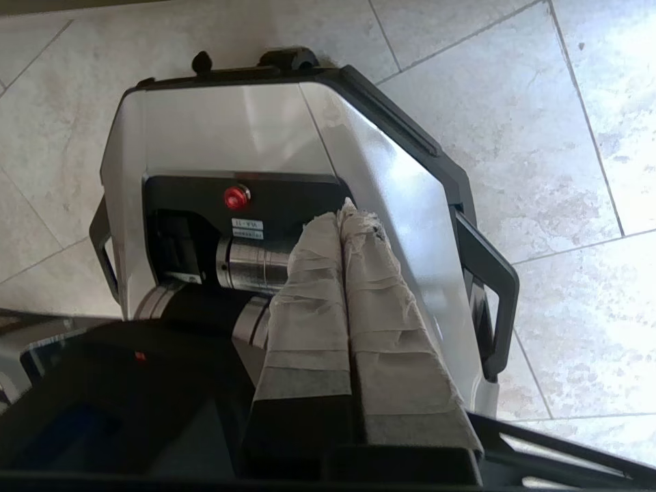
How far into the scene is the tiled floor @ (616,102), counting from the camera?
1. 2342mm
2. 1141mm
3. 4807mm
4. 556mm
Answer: 4
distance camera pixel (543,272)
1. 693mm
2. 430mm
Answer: 1
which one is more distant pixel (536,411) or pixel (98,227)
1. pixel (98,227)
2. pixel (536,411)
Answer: 2
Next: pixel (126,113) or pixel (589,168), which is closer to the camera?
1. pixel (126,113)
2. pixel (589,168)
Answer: 1
